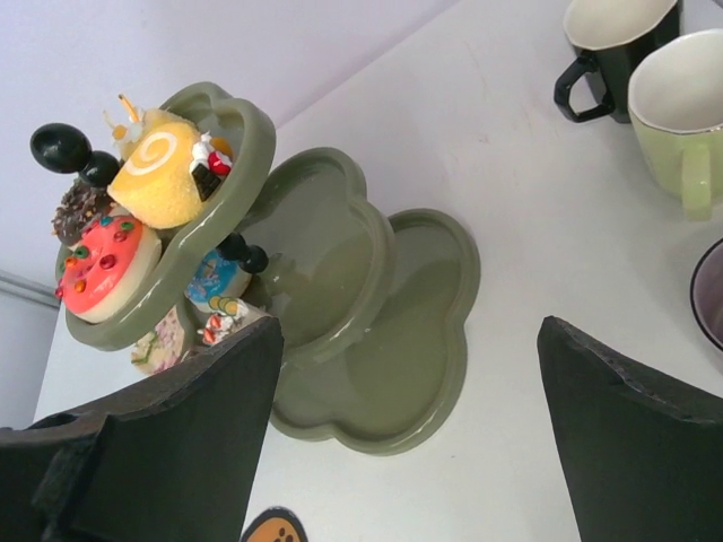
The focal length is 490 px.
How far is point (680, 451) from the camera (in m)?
0.07
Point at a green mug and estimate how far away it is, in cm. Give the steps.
Position in the image: (702, 89)
Opposite edges: (702, 32), (702, 219)
Apparent size = 219 - 32 = 187 px
Real size ≈ 12.6 cm
Depth = focal length * real size / apparent size = 490 * 12.6 / 187 = 33.0 cm
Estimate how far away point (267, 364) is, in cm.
13.2
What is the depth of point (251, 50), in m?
0.67
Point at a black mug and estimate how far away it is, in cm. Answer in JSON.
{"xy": [616, 28], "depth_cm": 36.7}
